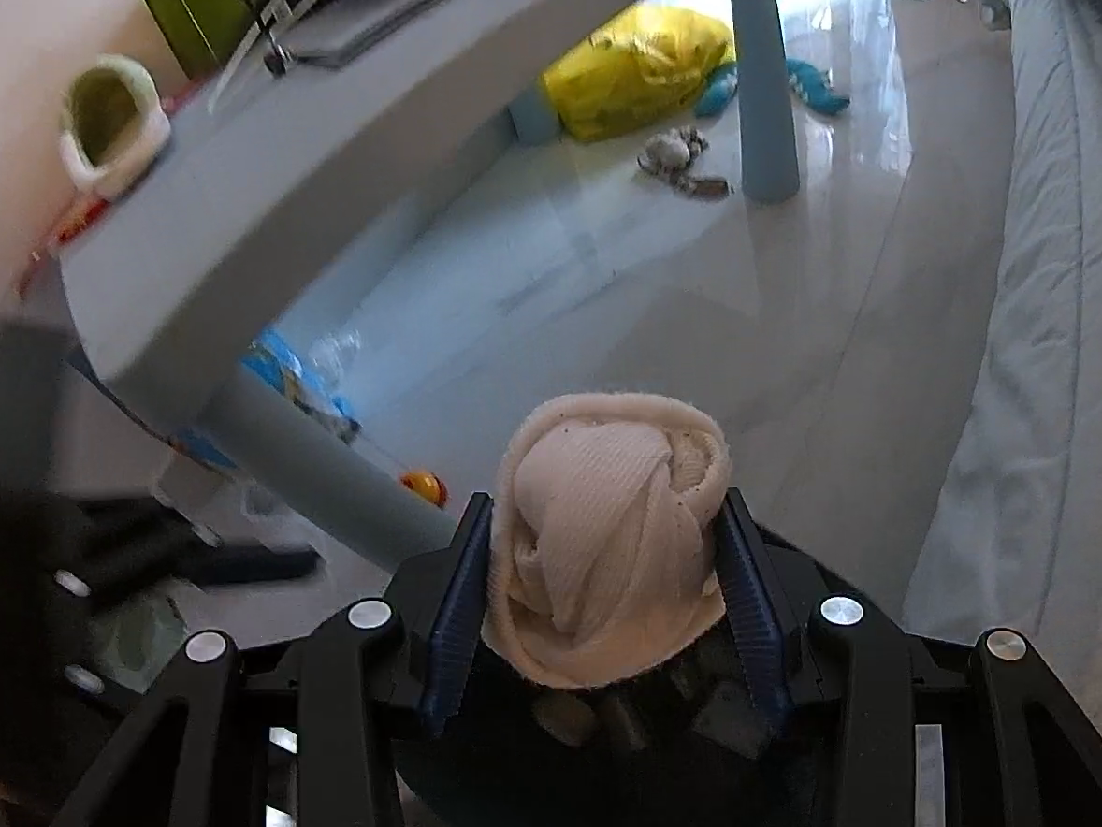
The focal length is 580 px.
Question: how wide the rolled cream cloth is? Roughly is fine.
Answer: Just about 4 cm.

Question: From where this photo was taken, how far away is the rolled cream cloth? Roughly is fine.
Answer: About 9 cm.

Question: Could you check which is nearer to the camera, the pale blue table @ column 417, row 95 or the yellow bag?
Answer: Going with the pale blue table.

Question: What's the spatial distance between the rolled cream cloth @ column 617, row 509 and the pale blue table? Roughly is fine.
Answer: Looks like 24 cm.

